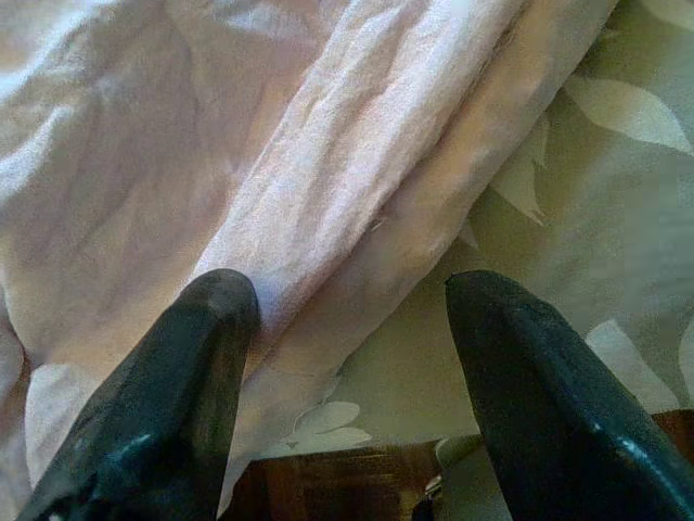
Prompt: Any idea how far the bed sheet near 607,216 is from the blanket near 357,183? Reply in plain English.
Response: distance from the bed sheet near 607,216 to the blanket near 357,183 is roughly 0.075 metres

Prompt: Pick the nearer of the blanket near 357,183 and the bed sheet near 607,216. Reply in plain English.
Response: Between the blanket near 357,183 and the bed sheet near 607,216, the one more in the foreground is the blanket.

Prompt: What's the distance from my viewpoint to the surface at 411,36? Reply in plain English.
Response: The camera's distance to the surface at 411,36 comes out to 0.094 metres.

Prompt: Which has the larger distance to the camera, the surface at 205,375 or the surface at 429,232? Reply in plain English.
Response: In terms of distance to the camera, between the surface at 205,375 and the surface at 429,232 the larger belongs to the surface at 429,232.

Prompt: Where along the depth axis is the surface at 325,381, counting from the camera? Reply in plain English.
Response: The surface at 325,381 appears at a camera distance of 0.134 metres.

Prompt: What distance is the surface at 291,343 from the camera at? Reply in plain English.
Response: Measured from the camera, the surface at 291,343 is 0.117 metres away.

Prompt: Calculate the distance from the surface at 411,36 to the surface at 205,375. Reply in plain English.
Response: Measured in 3D, the distance from the surface at 411,36 to the surface at 205,375 is 0.079 metres.

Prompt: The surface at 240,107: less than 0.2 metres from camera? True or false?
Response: True

